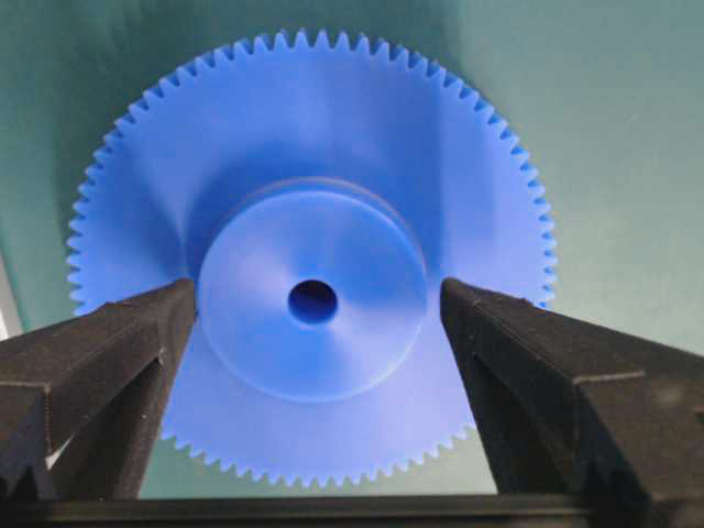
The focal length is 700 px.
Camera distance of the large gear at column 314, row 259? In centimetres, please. around 19.0 centimetres
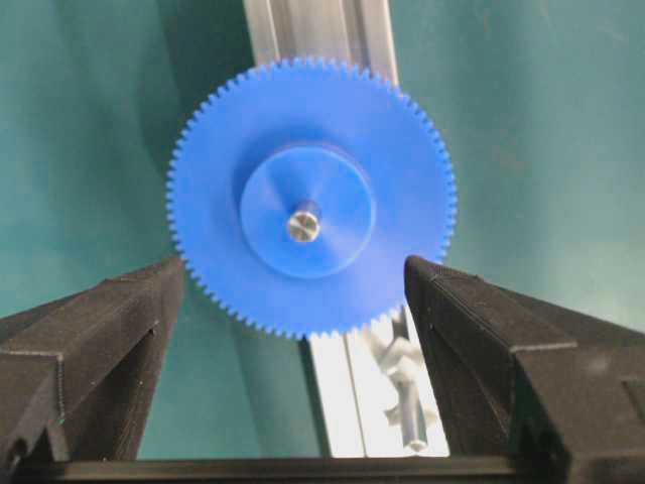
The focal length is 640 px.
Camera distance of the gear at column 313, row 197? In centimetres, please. around 24.7 centimetres
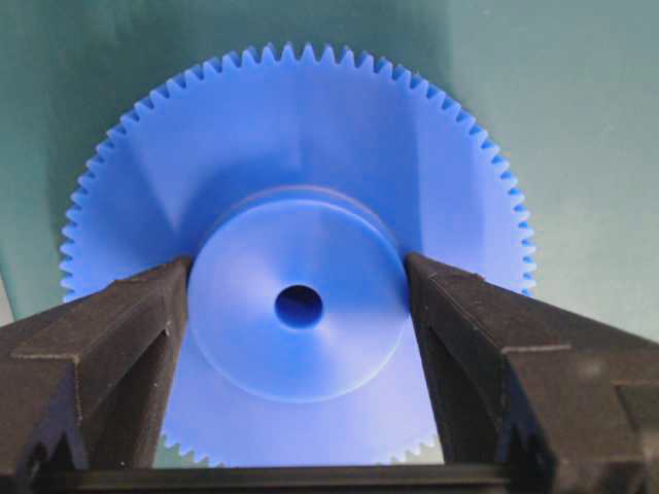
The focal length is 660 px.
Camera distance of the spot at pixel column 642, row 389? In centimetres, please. around 8.8 centimetres
